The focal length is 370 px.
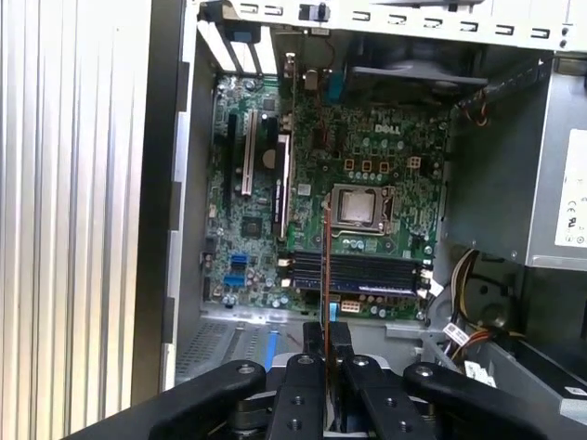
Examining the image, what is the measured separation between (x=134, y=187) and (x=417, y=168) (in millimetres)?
306

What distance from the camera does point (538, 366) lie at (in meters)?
0.30

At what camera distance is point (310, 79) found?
355 mm

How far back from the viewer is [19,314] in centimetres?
41.8

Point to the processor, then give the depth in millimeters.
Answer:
(357, 206), 385 millimeters

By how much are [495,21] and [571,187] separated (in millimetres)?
121

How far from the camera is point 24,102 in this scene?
0.40 metres

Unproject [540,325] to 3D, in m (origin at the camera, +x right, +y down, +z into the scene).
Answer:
(0.247, 0.106, 0.362)

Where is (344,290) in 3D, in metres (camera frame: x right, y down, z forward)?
(0.051, 0.070, 0.367)

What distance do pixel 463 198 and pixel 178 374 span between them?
300 millimetres

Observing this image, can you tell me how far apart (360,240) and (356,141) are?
0.10 metres

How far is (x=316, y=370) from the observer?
0.361 feet

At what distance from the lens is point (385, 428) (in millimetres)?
76

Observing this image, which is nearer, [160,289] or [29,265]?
[160,289]

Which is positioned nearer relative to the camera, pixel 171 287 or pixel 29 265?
pixel 171 287

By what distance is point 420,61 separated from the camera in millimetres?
241

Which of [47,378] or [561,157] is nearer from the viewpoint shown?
[561,157]

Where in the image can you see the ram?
[327, 261]

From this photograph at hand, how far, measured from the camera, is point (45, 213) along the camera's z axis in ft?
1.34
